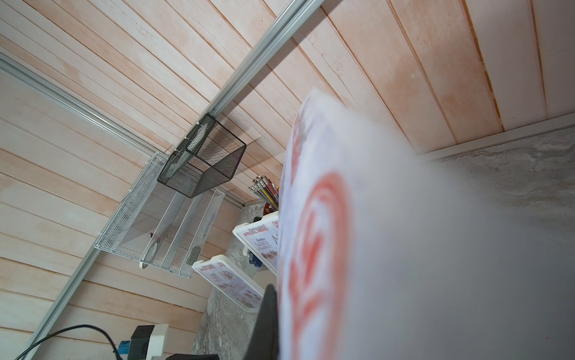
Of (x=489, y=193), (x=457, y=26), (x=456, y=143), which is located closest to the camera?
(x=457, y=26)

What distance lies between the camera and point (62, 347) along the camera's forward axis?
586 mm

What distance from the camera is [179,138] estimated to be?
0.72 m

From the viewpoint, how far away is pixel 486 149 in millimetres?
376

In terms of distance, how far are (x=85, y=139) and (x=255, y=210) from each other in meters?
0.66

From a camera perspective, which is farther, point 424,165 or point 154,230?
point 154,230

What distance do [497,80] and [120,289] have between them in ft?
3.57

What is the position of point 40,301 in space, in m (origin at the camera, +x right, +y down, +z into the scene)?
(-0.723, 0.331, 0.572)

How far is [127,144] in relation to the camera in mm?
773

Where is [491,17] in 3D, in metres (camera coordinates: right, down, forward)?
(0.262, -0.194, 0.275)

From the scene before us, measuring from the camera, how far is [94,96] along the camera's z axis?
2.125 ft

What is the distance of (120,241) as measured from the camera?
2.147ft

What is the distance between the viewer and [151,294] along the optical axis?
2.433 feet

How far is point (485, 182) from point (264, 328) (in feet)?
1.45

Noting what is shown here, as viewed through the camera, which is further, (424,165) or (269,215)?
(424,165)

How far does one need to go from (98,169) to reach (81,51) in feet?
1.21

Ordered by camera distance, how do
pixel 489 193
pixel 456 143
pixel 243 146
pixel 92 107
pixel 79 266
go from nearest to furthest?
pixel 489 193
pixel 456 143
pixel 243 146
pixel 79 266
pixel 92 107

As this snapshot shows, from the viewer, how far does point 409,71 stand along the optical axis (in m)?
0.36

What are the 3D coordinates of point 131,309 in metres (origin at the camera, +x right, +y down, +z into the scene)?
(-0.547, 0.422, 0.699)

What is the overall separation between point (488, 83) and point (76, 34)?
86.0 cm

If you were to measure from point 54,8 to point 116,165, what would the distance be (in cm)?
45.4

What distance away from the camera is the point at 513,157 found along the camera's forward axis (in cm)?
34.5

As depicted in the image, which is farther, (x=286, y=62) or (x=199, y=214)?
(x=199, y=214)
